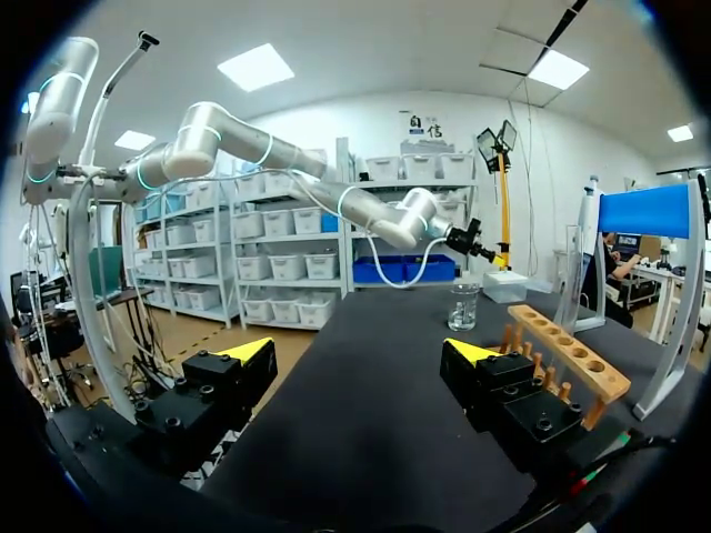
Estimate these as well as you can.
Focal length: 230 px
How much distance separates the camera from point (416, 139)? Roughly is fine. 2.3 m
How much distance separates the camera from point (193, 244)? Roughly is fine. 2.2 m
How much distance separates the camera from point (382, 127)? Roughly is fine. 2.3 m
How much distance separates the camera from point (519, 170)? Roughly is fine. 2.1 m
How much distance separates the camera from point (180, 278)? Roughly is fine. 2.3 m
